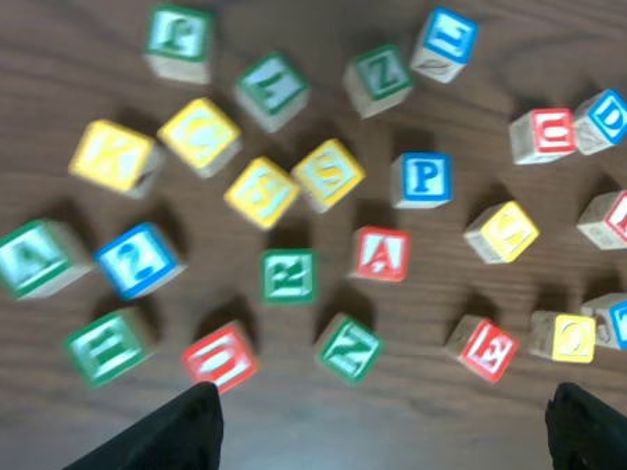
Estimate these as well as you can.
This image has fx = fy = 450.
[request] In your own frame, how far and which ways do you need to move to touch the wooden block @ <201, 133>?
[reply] Move 9.9 cm left, 2.1 cm up and 17.9 cm forward.
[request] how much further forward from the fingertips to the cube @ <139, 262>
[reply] The cube @ <139, 262>: 13.9 cm.
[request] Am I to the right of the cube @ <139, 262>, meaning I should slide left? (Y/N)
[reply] Y.
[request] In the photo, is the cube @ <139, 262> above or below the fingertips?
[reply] In the photo, the cube @ <139, 262> is above the fingertips.
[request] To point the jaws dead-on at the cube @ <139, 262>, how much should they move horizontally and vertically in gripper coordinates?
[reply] To line the gripper up with the cube @ <139, 262> in its own frame, it should move 12.8 cm left and 3.8 cm down.
